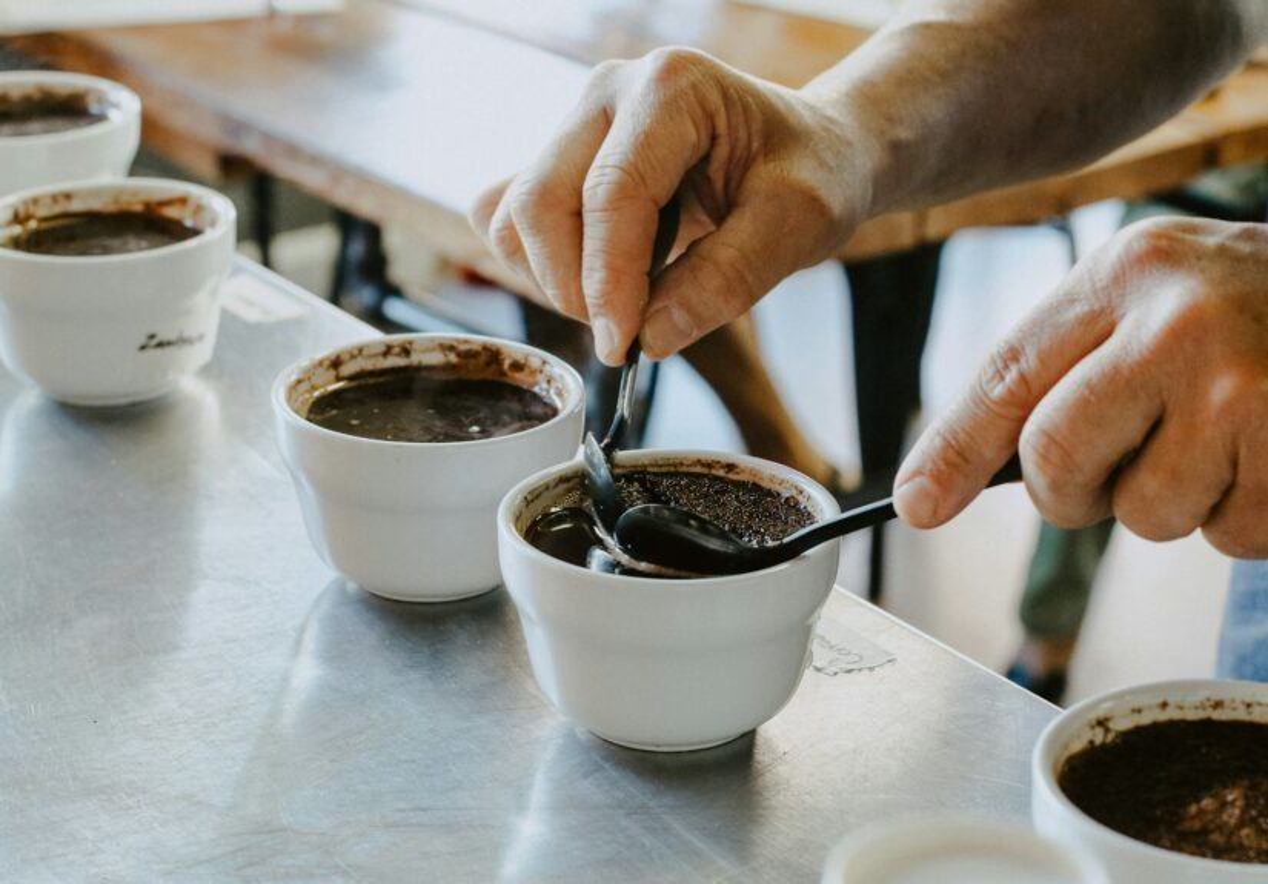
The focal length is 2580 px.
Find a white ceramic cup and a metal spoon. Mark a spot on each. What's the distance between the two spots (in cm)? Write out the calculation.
White ceramic cup: pixel (664, 623), depth: about 70.6 cm
Metal spoon: pixel (730, 551), depth: about 71.8 cm
Gap across the image: about 2.7 cm
Depth gap = 71.8 - 70.6 = 1.2 cm
Total distance = sqrt(gap across the image^2 + depth gap^2) = sqrt(2.7^2 + 1.2^2) = 3.0 cm
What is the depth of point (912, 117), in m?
0.934
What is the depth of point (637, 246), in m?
0.812
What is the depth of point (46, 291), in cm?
92.8
